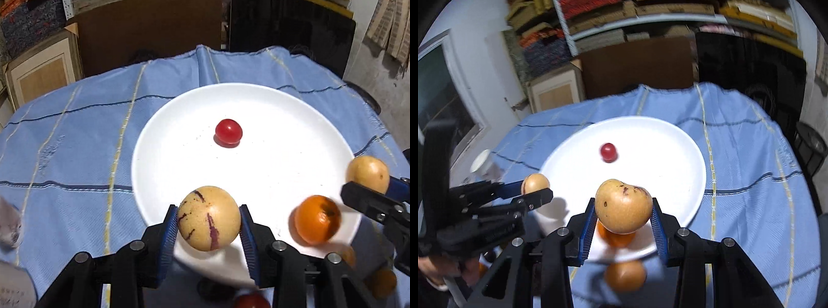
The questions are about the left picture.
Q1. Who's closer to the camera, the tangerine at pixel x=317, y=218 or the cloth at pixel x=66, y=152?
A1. tangerine

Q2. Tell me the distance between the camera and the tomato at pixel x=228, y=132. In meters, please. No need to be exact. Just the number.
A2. 0.21

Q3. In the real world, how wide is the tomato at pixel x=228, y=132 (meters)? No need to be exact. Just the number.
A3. 0.03

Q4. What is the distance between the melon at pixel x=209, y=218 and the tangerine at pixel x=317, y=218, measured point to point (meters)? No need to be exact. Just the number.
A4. 0.10

